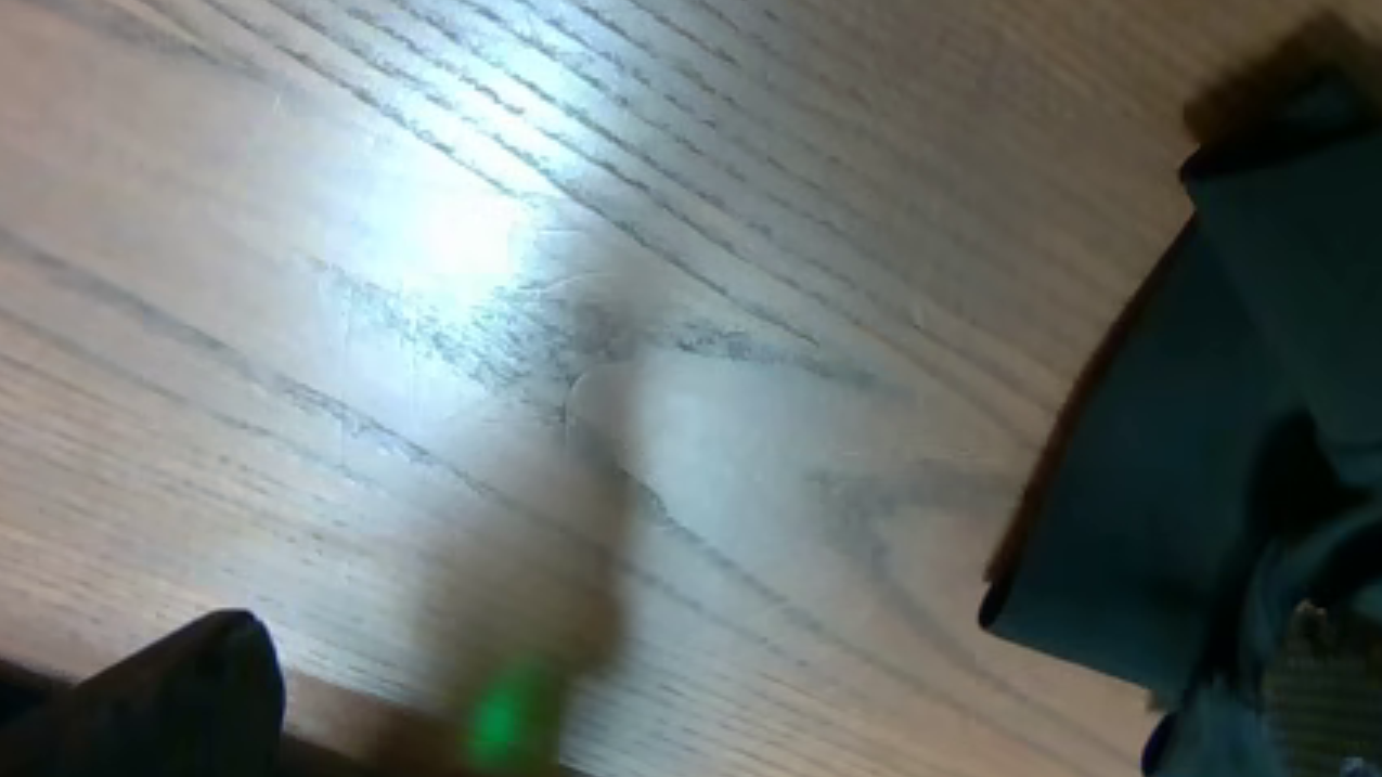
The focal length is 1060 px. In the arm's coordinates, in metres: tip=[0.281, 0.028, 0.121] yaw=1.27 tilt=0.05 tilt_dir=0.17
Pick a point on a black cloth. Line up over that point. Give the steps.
Black cloth: pixel (1377, 434)
Going straight down, the gripper lands at: (758, 140)
Error right in the image ≈ 0.118 m
Error up in the image ≈ -0.044 m
Image right, in the arm's axes = (cos(yaw), sin(yaw)) = (cos(1.27), sin(1.27)) = (0.296, 0.955)
Image up, in the arm's axes = (-sin(yaw), cos(yaw)) = (-0.955, 0.296)
Move = error right · image right + error up · image up = 0.118 · (0.296, 0.955) + (-0.044) · (-0.955, 0.296) = (0.077, 0.100) m
Target = tip + move = (0.281, 0.028) + (0.077, 0.100) = (0.358, 0.128) m
Distance to move = √(0.077² + 0.100²) = 0.126 m
Lined up to begin with (within 0.02 m)? 0.126 ≥ 0.02, so no
